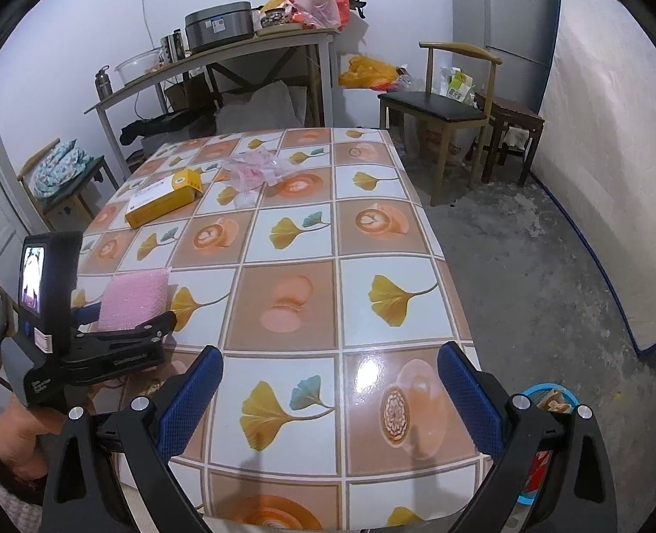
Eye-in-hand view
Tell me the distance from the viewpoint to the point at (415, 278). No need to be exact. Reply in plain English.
The distance between the camera and the point at (415, 278) comes out to 24 cm.

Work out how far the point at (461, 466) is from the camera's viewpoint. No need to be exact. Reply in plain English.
The camera is separated from the point at (461, 466) by 13 cm.

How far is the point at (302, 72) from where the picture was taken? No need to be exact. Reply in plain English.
The z-distance from the camera to the point at (302, 72) is 144 cm.

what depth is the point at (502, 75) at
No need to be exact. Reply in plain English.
Along the camera's viewing axis, the point at (502, 75) is 107 cm out.

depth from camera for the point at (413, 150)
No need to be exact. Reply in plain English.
Judging by eye, the point at (413, 150) is 136 cm from the camera.

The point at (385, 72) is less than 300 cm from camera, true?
yes

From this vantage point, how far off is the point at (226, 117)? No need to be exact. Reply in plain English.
The distance between the lens and the point at (226, 117) is 115 cm.

